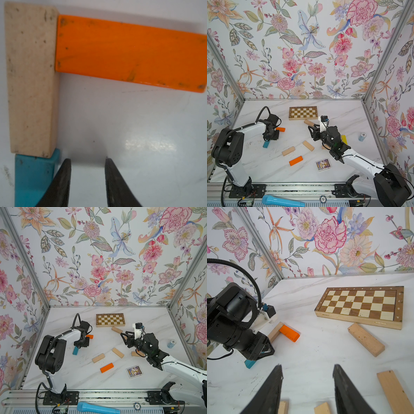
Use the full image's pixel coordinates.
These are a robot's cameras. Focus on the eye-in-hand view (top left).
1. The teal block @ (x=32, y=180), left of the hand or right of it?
From what I can see, left.
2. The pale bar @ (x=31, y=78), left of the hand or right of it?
From what I can see, left.
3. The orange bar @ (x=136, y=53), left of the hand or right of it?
From what I can see, right.
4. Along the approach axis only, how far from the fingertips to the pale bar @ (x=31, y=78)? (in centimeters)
It's 0.6cm.
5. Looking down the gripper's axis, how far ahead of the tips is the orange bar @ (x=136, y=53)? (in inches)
It's 0.3in.
